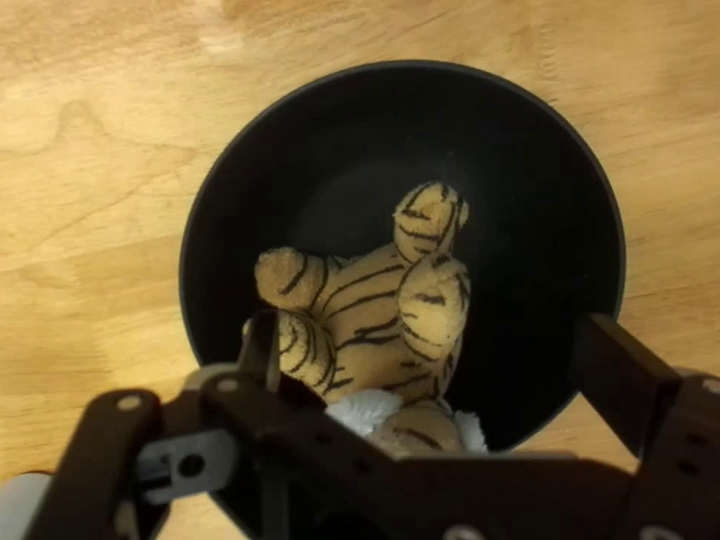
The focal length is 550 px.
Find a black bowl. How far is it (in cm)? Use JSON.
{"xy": [391, 126], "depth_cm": 24.6}
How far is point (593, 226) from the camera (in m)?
0.203
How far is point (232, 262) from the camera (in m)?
0.250
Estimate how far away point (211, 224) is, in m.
0.228
